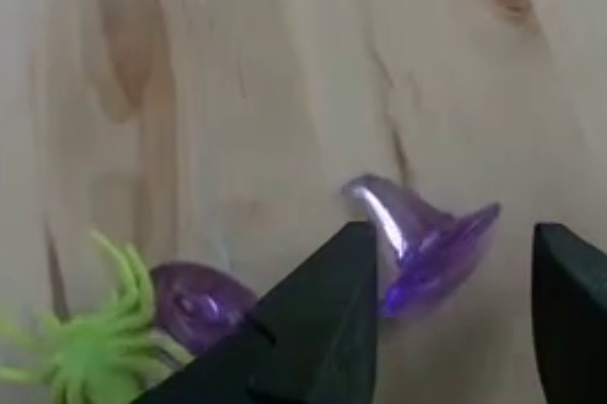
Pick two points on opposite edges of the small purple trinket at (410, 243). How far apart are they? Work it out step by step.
Real size ≈ 1.9 cm
Opposite edges: (394, 316), (421, 200)
Size in pixels = √((421 − 394)² + (316 − 200)²) = 119 px
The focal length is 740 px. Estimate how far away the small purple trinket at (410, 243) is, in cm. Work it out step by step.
Depth = focal length × real size ÷ size in pixels = 740 × 1.9 ÷ 119 = 11.8 cm
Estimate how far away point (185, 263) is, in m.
0.111
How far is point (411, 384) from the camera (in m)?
0.108
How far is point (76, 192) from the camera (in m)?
0.114
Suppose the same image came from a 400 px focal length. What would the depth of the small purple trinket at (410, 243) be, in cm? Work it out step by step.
Depth = focal length × real size ÷ size in pixels = 400 × 1.9 ÷ 119 = 6.4 cm
